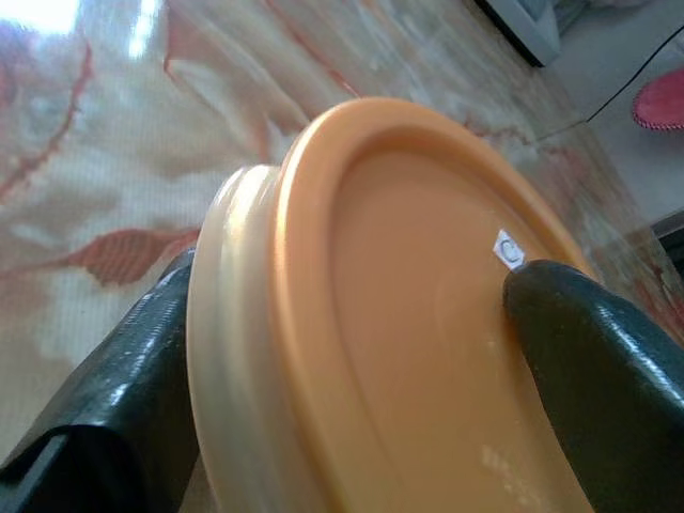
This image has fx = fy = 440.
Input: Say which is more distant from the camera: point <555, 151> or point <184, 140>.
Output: Point <555, 151>
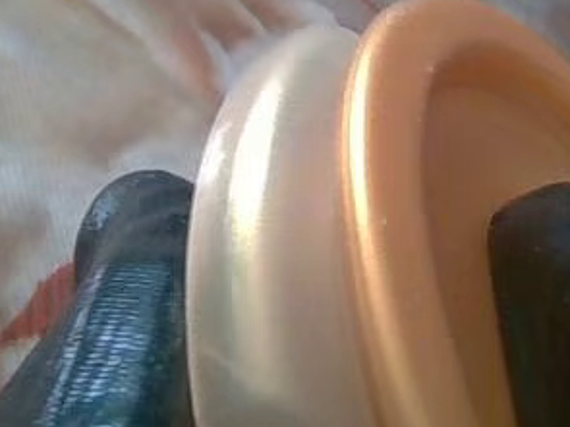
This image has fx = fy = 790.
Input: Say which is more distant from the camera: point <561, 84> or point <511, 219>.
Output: Point <561, 84>
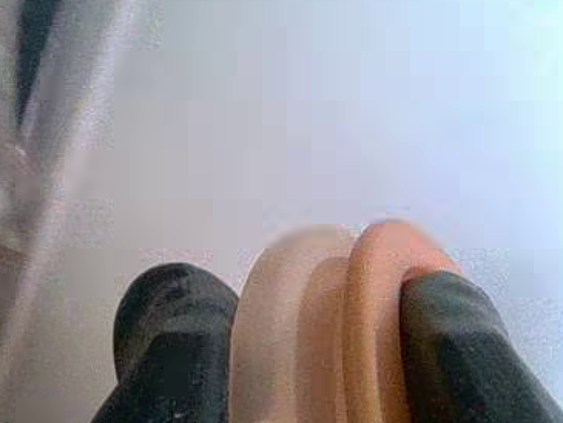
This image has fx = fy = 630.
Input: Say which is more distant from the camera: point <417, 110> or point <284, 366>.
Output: Point <417, 110>
